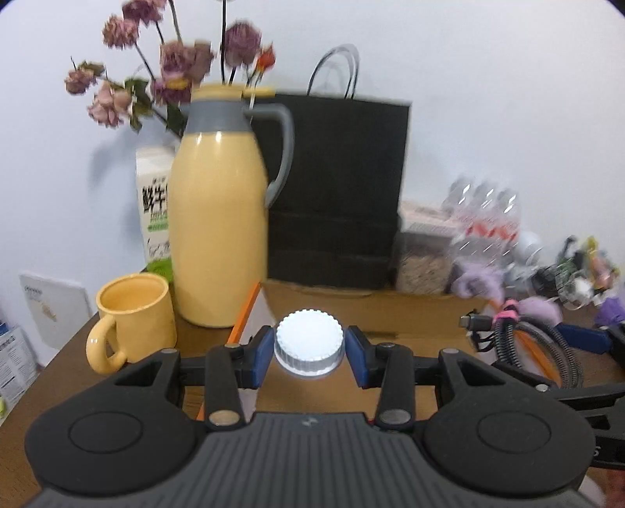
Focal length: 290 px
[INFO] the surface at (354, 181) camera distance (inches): 17.7
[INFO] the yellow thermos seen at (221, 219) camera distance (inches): 12.9
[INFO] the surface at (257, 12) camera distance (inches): 16.5
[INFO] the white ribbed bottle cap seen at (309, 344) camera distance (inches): 5.5
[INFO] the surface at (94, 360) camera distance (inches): 8.7
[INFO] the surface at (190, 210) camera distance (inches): 12.5
